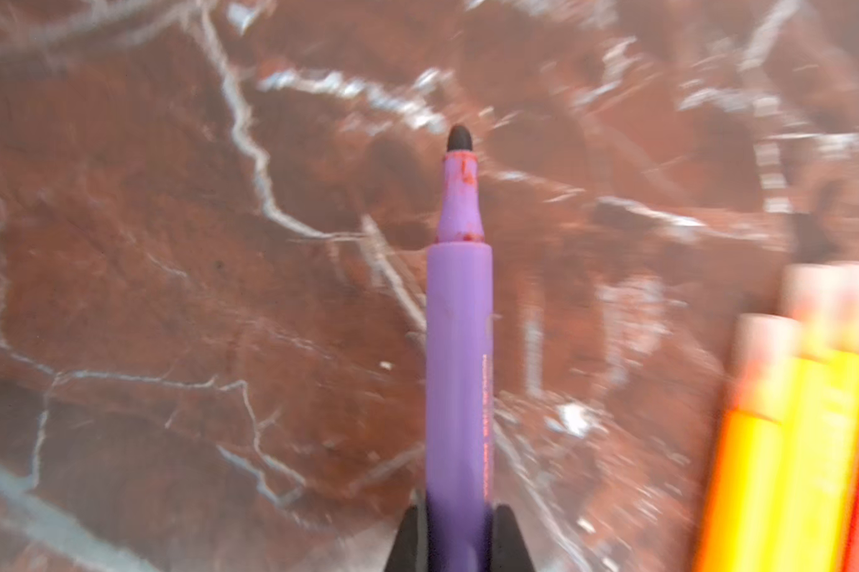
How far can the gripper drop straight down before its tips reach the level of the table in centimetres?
Approx. 3.4 centimeters
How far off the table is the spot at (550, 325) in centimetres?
Approx. 0.0 centimeters
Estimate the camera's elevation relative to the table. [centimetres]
Approx. 12.9 centimeters
